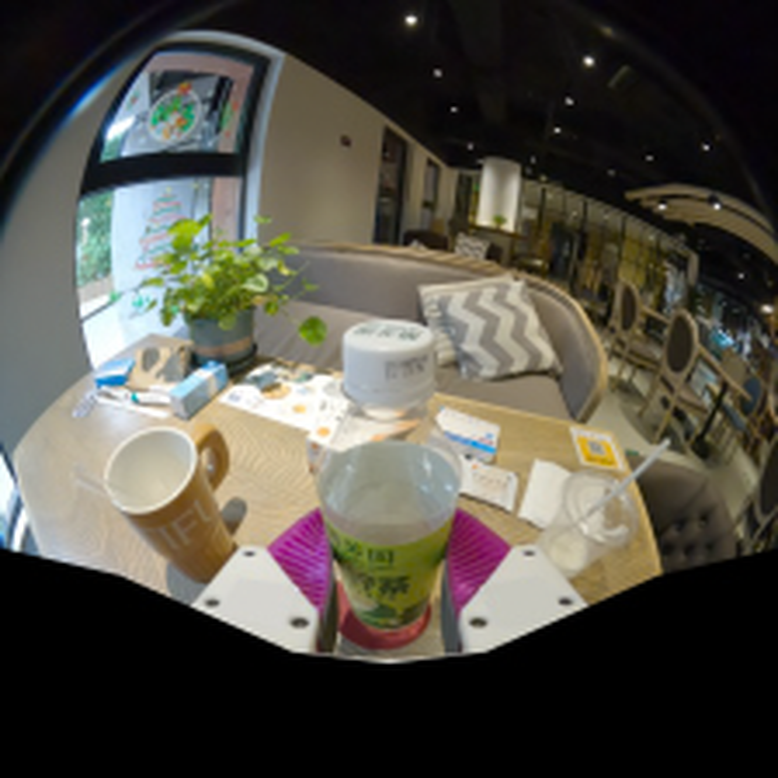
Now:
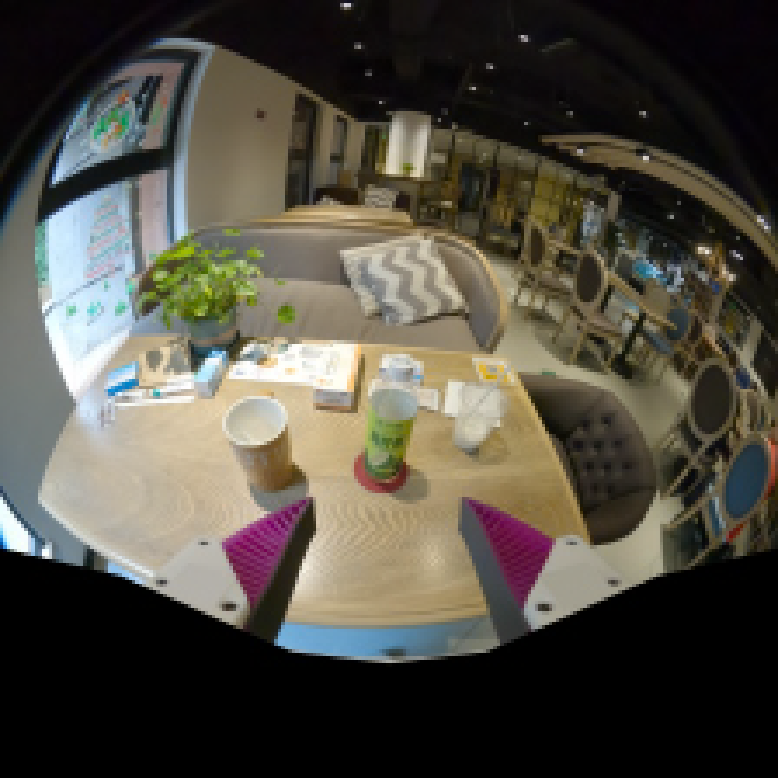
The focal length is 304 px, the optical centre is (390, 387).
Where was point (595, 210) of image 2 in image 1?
[676, 275]
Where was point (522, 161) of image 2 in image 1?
[609, 220]
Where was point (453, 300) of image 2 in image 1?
[544, 356]
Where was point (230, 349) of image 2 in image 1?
[236, 366]
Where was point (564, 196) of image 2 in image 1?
[648, 261]
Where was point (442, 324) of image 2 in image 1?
[529, 384]
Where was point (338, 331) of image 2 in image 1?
hidden
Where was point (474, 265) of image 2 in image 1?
[569, 317]
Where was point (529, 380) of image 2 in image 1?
[631, 464]
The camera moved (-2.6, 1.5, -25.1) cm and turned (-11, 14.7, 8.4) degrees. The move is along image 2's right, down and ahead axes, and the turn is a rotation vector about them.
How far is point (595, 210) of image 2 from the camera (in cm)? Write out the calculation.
Match in image 1: (676, 275)
Lens distortion: too large to triangulate
Depth ≈ 459.3 cm
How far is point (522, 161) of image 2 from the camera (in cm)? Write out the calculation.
Match in image 1: (609, 220)
Lens distortion: too large to triangulate
Depth ≈ 427.8 cm
